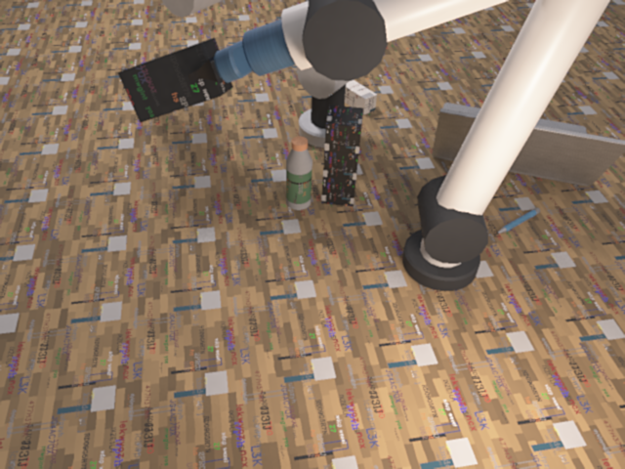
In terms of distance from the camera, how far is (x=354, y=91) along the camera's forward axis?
1.419 metres

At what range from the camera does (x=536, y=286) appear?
102.9 cm

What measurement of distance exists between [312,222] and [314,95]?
296 millimetres

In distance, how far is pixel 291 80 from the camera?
153.8 cm

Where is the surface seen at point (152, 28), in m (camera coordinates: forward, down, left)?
(1.738, -0.616, 0.478)

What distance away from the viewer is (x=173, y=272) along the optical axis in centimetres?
102.6

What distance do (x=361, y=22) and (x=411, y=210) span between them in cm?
54.2

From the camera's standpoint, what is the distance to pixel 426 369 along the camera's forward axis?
0.895 meters

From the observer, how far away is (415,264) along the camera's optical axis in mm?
1011

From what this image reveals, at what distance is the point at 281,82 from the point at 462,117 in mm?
592

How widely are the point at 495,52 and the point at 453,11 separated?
1099 mm

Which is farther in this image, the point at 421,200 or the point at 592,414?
the point at 421,200

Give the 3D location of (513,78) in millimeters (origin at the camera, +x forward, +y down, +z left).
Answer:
(779, -209, -269)

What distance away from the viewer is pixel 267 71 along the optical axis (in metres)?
0.775

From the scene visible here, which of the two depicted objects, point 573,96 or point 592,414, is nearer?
point 592,414

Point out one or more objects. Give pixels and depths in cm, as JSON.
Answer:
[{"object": "box", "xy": [172, 82], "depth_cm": 78.9}, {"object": "marker", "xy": [519, 221], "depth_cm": 114.0}]

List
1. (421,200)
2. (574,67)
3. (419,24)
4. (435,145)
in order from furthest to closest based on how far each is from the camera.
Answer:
(574,67)
(435,145)
(421,200)
(419,24)

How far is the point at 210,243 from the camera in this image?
108.1cm
